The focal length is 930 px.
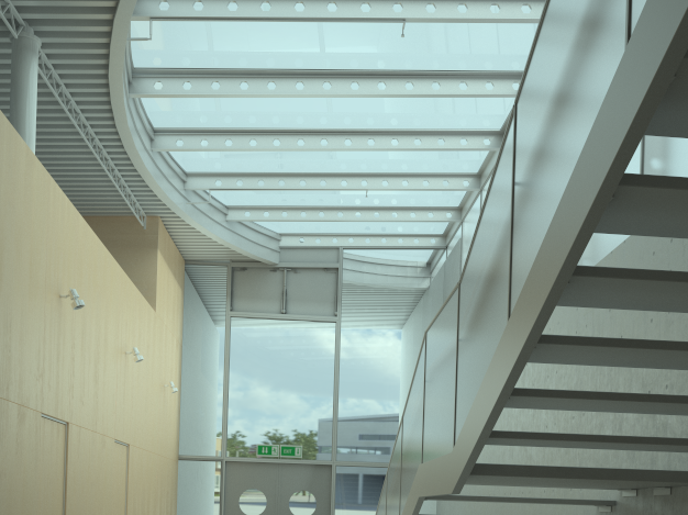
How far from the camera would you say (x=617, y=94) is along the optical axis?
283cm

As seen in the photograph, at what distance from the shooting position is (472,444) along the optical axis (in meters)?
4.70

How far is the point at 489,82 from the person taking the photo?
11221 millimetres

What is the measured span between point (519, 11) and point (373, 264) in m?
8.56

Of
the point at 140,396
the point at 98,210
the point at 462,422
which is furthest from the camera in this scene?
the point at 98,210

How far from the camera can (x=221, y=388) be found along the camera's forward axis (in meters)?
17.0

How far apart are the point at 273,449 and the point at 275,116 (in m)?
6.67

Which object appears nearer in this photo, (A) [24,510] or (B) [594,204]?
(B) [594,204]

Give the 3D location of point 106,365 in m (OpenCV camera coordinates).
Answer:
(-2.69, 1.21, 10.76)

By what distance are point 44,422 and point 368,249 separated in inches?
395

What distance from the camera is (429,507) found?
16.5m

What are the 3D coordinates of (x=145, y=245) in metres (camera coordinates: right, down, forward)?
(-2.92, -0.12, 14.51)

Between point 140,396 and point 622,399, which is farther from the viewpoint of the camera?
point 140,396

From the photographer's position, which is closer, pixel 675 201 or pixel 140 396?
pixel 675 201

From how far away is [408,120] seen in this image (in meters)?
12.4

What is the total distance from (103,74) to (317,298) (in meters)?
8.17

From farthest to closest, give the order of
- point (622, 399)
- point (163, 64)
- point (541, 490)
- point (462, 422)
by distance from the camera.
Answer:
point (163, 64)
point (541, 490)
point (462, 422)
point (622, 399)

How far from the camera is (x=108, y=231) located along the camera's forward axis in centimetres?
1454

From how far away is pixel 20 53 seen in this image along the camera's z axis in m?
8.71

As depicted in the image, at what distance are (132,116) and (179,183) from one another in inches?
110

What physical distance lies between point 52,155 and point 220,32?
121 inches

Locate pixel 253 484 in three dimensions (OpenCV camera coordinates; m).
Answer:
(-1.67, 4.03, 16.58)

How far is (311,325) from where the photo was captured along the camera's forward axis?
17321 millimetres
